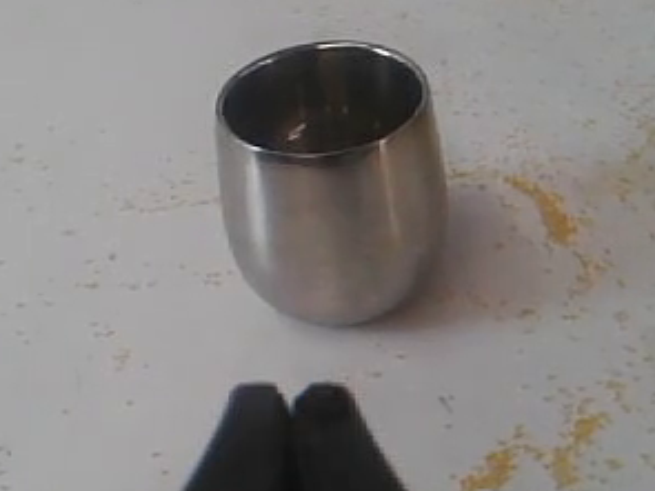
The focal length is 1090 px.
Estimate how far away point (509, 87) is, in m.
0.461
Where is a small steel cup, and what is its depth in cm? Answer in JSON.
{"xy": [300, 227], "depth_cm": 31.9}
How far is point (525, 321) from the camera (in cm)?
34.6
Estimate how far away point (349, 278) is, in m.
0.329
